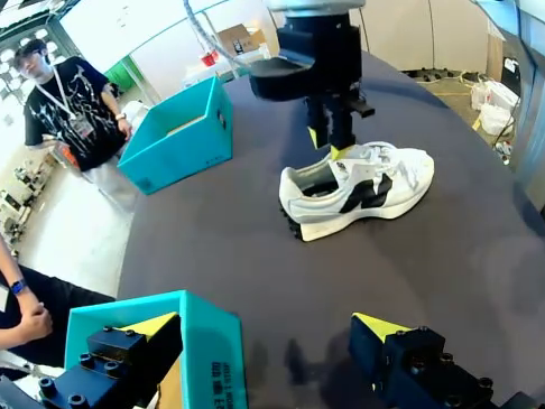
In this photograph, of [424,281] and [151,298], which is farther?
[424,281]

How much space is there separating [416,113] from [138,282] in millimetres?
810

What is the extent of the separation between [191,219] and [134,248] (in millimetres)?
191

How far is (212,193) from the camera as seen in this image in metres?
0.555

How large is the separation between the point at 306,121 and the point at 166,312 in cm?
56.1

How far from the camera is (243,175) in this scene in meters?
0.557

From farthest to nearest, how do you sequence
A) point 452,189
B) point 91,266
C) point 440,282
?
point 91,266
point 452,189
point 440,282

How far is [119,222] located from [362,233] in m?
2.423

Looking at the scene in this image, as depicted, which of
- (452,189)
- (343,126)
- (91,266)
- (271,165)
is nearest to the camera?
(343,126)

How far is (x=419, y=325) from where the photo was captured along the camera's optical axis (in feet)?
0.832

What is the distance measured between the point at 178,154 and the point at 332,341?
0.542 meters

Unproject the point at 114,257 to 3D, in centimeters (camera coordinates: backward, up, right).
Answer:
(-179.2, -45.1, -144.6)

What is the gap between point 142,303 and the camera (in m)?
0.253

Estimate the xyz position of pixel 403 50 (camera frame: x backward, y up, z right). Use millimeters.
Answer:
(-1807, 1635, 1348)

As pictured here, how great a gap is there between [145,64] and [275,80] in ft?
9.358

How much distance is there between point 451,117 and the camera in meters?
0.472

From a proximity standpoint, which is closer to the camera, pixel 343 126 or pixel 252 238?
pixel 343 126

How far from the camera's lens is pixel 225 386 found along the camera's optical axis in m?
0.230

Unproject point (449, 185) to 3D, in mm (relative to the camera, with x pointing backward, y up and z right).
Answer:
(-367, 46, 342)

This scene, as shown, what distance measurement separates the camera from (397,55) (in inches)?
73.33

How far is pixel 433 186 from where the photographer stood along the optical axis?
37.8 centimetres

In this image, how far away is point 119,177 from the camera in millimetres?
1279

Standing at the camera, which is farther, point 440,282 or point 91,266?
point 91,266
